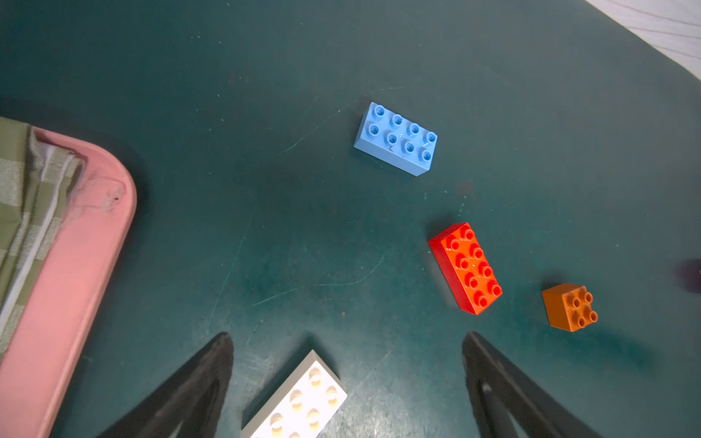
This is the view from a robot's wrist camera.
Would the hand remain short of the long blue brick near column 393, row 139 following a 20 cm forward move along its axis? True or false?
False.

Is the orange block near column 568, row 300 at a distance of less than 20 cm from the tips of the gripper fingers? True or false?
False.

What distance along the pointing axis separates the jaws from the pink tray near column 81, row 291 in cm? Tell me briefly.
Roughly 4.5 cm ahead of the tips.

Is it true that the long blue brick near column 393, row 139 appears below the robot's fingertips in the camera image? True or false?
False.

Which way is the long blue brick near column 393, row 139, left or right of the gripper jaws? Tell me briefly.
Right, I think.

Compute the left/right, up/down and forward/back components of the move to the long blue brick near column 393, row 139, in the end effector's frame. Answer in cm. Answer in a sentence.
Move the gripper 3.6 cm right, 4.9 cm up and 13.9 cm forward.

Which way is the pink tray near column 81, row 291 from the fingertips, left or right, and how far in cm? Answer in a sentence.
It comes to 15.3 cm left.

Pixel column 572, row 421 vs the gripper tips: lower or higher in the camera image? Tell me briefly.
In the camera image, pixel column 572, row 421 appears lower than the gripper tips.

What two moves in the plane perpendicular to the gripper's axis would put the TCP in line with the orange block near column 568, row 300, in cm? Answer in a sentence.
The sideways and vertical offset from the gripper's axis to the orange block near column 568, row 300 is 19.9 cm right and 7.7 cm down.

